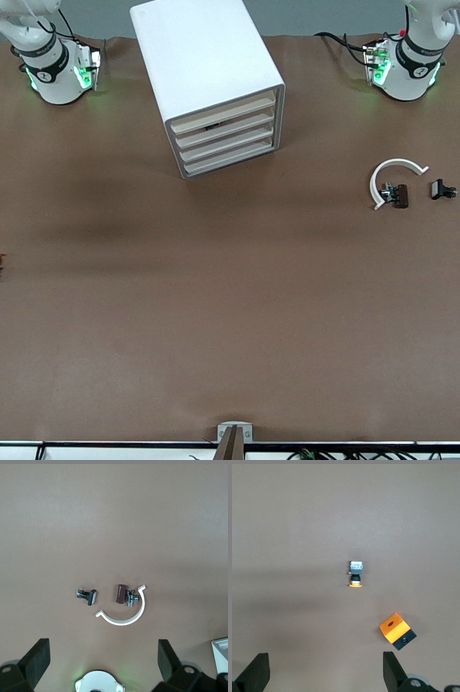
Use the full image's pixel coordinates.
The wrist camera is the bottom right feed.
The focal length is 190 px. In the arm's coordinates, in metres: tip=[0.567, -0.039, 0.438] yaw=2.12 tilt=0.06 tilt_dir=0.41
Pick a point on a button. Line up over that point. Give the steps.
Button: at (355, 575)
Spot straight below the gripper: (335, 579)
Error right in the image ≈ 0.061 m
Error up in the image ≈ 0.014 m
Image right, in the arm's axes = (cos(yaw), sin(yaw)) = (cos(2.12), sin(2.12)) = (-0.522, 0.853)
Image up, in the arm's axes = (-sin(yaw), cos(yaw)) = (-0.853, -0.522)
Move = error right × image right + error up × image up = 0.061 × (-0.522, 0.853) + 0.014 × (-0.853, -0.522) = (-0.044, 0.045) m
Goal = tip + move = (0.567, -0.039) + (-0.044, 0.045) = (0.523, 0.006) m
Length of the move = √((-0.044)² + 0.045²) = 0.063 m
Lined up before moving (within 0.02 m)? 0.063 ≥ 0.02, so no
